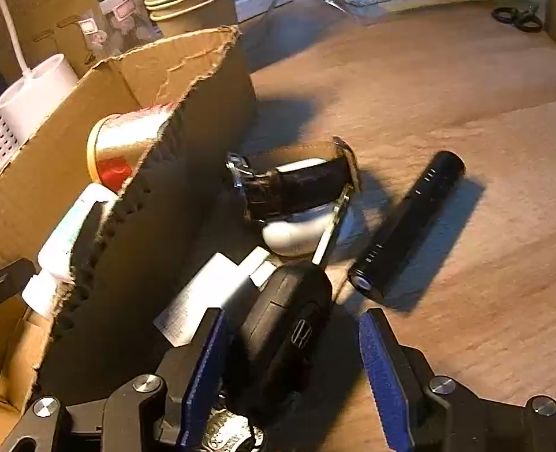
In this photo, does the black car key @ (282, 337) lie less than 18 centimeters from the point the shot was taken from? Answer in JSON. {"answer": true}
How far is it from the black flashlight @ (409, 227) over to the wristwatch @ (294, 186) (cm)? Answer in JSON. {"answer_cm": 5.6}
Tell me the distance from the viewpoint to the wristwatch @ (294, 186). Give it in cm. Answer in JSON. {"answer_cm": 16.1}
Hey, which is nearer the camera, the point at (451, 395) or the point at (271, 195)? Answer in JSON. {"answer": "point at (451, 395)"}
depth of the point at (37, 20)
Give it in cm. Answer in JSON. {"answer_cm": 26.1}
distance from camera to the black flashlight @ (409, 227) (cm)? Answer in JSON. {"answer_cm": 15.3}
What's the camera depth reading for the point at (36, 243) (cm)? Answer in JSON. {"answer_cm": 20.2}
